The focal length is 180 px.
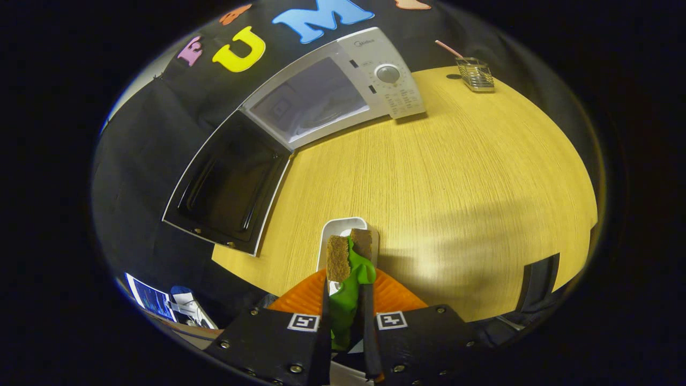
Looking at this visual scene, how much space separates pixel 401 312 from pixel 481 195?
0.236 m

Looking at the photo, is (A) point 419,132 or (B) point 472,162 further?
(A) point 419,132

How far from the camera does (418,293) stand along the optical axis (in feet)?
0.645

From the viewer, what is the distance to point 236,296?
0.858 meters

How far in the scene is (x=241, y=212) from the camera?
1.164 ft

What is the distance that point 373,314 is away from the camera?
0.232 feet

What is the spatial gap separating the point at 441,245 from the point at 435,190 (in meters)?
0.098

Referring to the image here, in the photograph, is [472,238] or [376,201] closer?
[472,238]

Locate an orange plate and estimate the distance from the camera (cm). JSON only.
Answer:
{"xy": [396, 295], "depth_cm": 9.0}

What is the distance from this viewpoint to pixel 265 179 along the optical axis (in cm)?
42.2

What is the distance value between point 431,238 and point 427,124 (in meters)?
0.262

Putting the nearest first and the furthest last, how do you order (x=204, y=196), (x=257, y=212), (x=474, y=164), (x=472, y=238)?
1. (x=472, y=238)
2. (x=474, y=164)
3. (x=204, y=196)
4. (x=257, y=212)

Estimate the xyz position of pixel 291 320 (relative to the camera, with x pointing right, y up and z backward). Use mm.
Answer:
(-26, -65, -60)

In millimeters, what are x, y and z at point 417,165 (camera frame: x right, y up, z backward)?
(123, 69, -285)

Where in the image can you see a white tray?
[334, 228]

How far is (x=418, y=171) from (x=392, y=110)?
15.7 cm

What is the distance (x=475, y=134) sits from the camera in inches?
9.57

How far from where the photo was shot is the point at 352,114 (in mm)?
365

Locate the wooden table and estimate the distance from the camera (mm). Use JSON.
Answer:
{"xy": [455, 177], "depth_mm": 241}

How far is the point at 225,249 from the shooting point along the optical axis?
500 millimetres

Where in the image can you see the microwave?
[332, 90]
